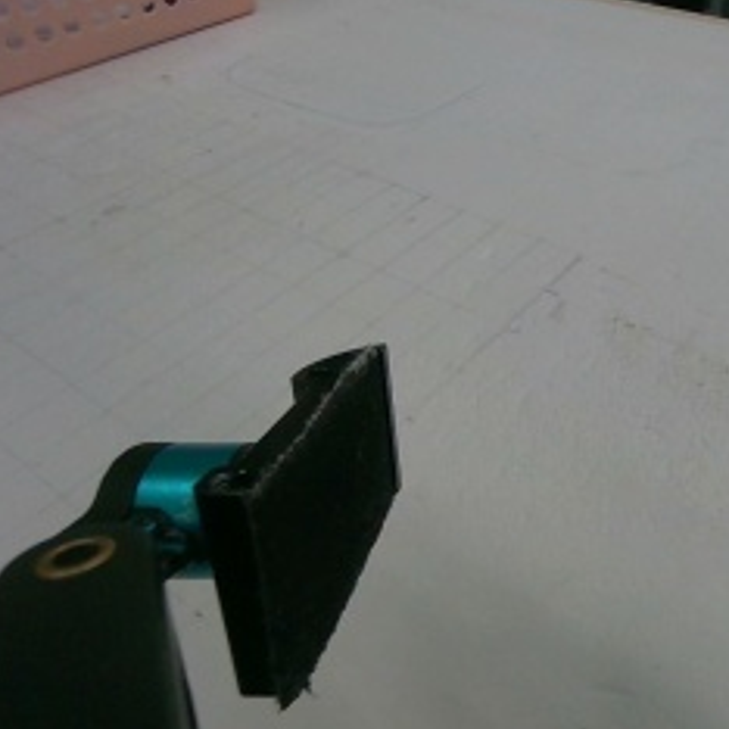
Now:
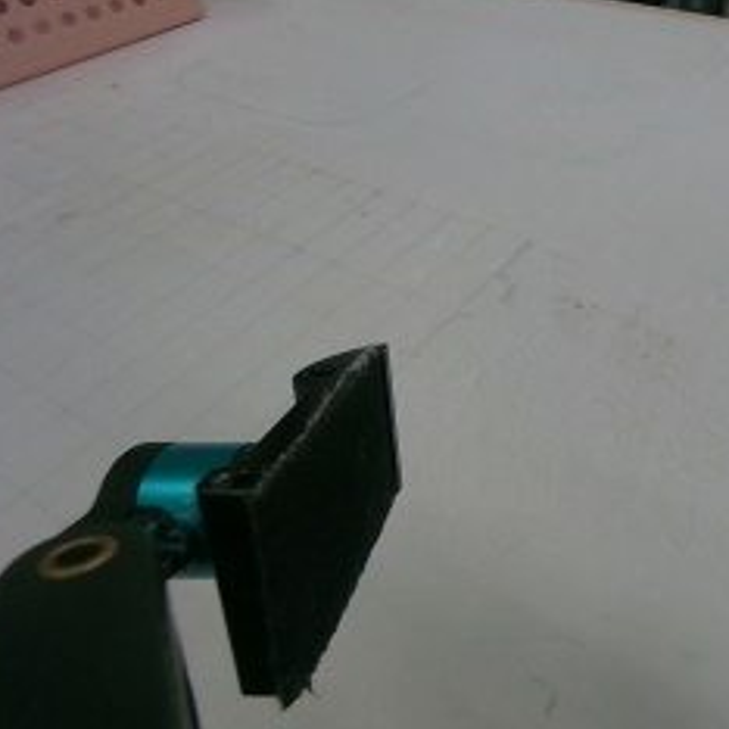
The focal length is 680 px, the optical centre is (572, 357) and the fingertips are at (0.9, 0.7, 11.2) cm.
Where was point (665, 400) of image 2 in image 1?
[720, 432]
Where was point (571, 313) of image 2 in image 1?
[622, 333]
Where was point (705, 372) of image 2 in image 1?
out of view
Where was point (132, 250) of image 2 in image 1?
[177, 247]
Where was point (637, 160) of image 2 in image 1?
[690, 174]
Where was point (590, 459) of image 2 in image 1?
[641, 491]
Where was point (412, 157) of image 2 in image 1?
[460, 162]
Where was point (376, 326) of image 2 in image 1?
[422, 338]
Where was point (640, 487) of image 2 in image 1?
[693, 525]
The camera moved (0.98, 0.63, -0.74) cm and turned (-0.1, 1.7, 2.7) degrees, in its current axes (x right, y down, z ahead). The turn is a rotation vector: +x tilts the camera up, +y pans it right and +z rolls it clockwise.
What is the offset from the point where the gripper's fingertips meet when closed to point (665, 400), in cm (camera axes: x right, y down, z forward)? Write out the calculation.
In image 1: (720, 432)
Lens distortion: small
Without the rotation = (720, 432) rotated by (0.1, -1.7, -2.7) degrees = (702, 424)
Shift in x = 702 - 665 = 37 px
Pixels from centre = 702 - 572 = 130 px
Depth = (focal length * move right - pixels from centre * move ahead) / shift = (680 * 0.98 - 130 * (-0.74)) / 37 = (666.4 - (-96.2)) / 37 = 762.6 / 37 = 20.6 cm
Right of the camera = (x - centre x) * depth / focal length = (665 - 572) * 20.6 / 680 = 2.8 cm
Down from the camera = (y - centre y) * depth / focal length = (400 - 357) * 20.6 / 680 = 1.3 cm
From the fingertips = (right, down, depth) - fingertips = (2.8, 1.3, 20.6) - (0.9, 0.7, 11.2) = (1.9, 0.6, 9.4) cm
Between the fingers? no
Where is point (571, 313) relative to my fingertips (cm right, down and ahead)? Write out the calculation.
In image 1: (622, 333)
Lens distortion: small
Without the rotation = (622, 333) rotated by (0.1, -1.7, -2.7) degrees = (601, 330)
Shift in x = 601 - 571 = 30 px
Pixels from centre = 601 - 572 = 29 px
Depth = (focal length * move right - pixels from centre * move ahead) / shift = (680 * 0.98 - 29 * (-0.74)) / 30 = (666.4 - (-21.46)) / 30 = 687.86 / 30 = 22.9 cm
Right of the camera = (x - centre x) * depth / focal length = (571 - 572) * 22.9 / 680 = 0.0 cm
Down from the camera = (y - centre y) * depth / focal length = (313 - 357) * 22.9 / 680 = -1.5 cm
From the fingertips = (right, down, depth) - fingertips = (0.0, -1.5, 22.9) - (0.9, 0.7, 11.2) = (-0.9, -2.2, 11.7) cm
Between the fingers? no
